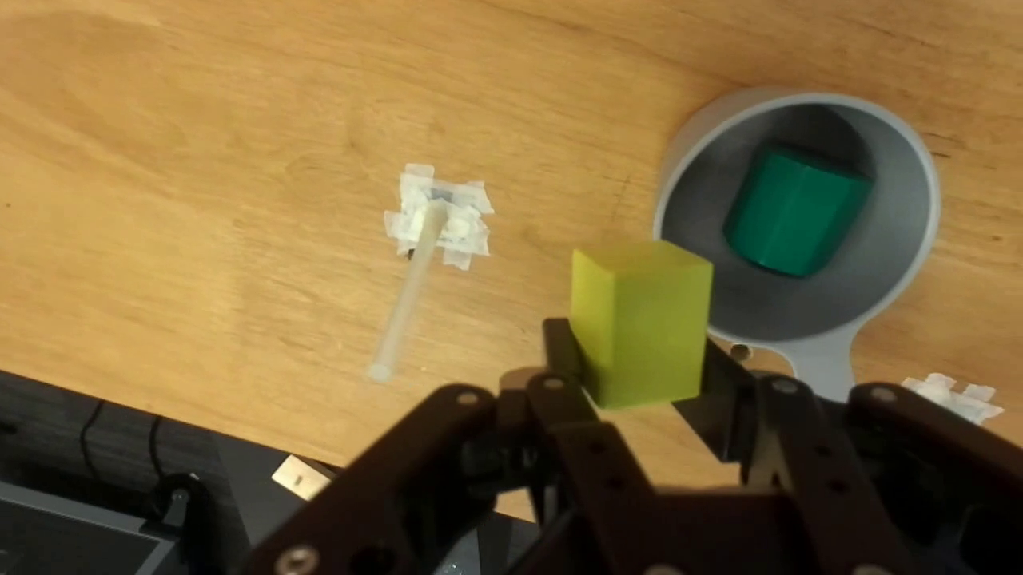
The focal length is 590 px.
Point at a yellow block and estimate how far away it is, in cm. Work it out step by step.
Pixel: (655, 327)
Edges: (641, 242), (641, 405)
Size in the image = 405 - 242 = 163 px
Physical size: about 3.9 cm
Distance = focal length * physical size / size in the image = 590 * 3.9 / 163 = 14.1 cm
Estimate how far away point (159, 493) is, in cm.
135.8
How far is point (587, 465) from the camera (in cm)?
9.2
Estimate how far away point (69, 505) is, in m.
1.290
